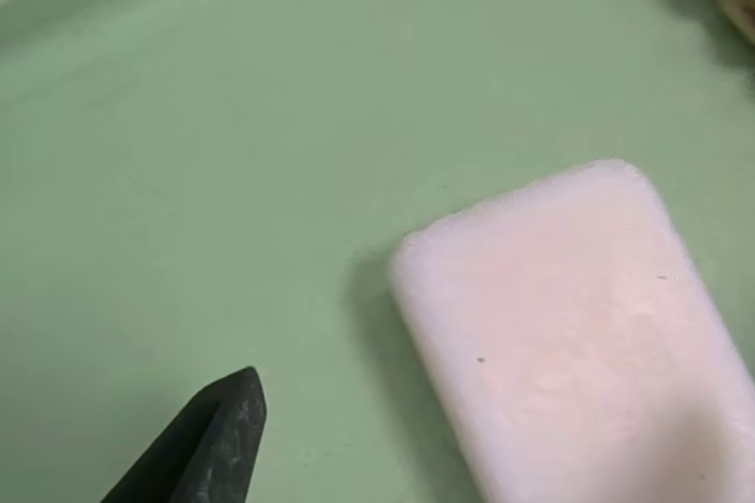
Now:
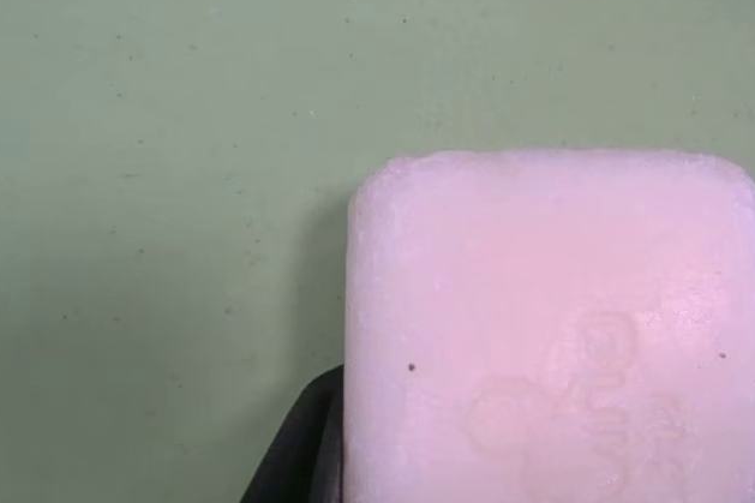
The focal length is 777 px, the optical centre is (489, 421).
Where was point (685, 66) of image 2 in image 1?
[645, 107]
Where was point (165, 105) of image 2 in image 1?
[279, 160]
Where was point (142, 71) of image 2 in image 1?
[260, 138]
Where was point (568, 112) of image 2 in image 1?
[566, 145]
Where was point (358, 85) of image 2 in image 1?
[416, 137]
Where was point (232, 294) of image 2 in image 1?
[342, 290]
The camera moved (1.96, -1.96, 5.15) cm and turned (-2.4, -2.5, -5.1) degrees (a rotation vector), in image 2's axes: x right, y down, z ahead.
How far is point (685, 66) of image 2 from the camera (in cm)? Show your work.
In image 1: (645, 107)
Lens distortion: small
With the camera's turn undone = (645, 107) rotated by (2.4, 2.5, 5.1) degrees = (713, 82)
Parallax in x = 713 - 685 = 28 px
Pixels from centre = 713 - 489 = 224 px
Depth = (focal length · move right - pixels from centre · move ahead) / parallax = (777 · 1.96 - 224 · 5.15) / 28 = (1522.92 - 1153.6) / 28 = 369.32 / 28 = 13.2 cm
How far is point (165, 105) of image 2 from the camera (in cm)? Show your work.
In image 1: (279, 160)
Lens distortion: small
With the camera's turn undone = (279, 160) rotated by (2.4, 2.5, 5.1) degrees = (337, 110)
Parallax in x = 337 - 165 = 172 px
Pixels from centre = 337 - 489 = -152 px
Depth = (focal length · move right - pixels from centre · move ahead) / parallax = (777 · 1.96 - (-152) · 5.15) / 172 = (1522.92 - (-782.8)) / 172 = 2305.72 / 172 = 13.4 cm
